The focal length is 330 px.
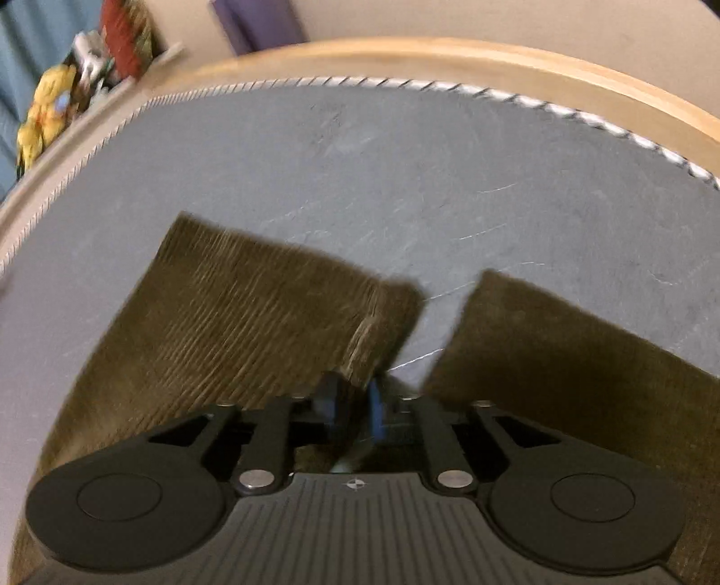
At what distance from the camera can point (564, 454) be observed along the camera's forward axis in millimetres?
60

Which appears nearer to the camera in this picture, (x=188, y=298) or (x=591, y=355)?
(x=591, y=355)

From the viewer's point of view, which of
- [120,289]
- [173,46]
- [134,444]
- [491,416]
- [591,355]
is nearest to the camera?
[134,444]

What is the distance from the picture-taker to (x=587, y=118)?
0.271 m

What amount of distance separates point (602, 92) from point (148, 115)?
3.582ft

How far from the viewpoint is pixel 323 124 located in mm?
370

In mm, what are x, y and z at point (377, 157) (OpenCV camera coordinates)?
(17, -143, 305)

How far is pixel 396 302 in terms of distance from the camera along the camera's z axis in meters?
0.206

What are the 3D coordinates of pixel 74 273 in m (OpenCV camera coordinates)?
(-0.438, -0.047, 0.378)

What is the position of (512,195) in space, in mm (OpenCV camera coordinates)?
(122, -87, 241)

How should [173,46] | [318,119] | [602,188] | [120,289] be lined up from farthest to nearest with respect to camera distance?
[173,46] → [318,119] → [120,289] → [602,188]

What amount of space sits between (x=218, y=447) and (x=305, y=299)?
0.462 feet

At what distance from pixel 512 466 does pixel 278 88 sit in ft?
2.054

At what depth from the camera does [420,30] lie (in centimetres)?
60.7

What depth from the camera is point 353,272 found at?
229mm

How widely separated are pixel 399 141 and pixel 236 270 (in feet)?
0.675

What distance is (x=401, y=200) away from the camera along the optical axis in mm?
264

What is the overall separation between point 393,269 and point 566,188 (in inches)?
6.60

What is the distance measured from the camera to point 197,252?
0.251 meters

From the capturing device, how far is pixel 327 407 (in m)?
0.095

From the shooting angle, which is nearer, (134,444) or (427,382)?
(134,444)

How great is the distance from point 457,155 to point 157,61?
3.725 feet
